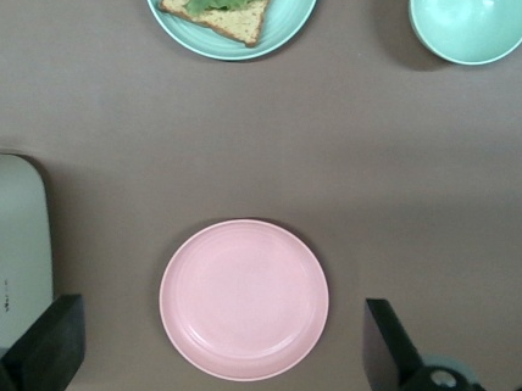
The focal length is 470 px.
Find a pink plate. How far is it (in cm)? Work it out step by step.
Pixel: (244, 300)
Edges: (159, 300), (328, 300)
Apparent size = 328 - 159 = 169 px
True size ~ 20.1 cm
Depth = focal length * true size / apparent size = 470 * 20.1 / 169 = 55.9 cm
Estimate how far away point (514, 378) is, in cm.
58.2
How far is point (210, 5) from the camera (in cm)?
51.1
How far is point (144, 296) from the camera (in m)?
0.577
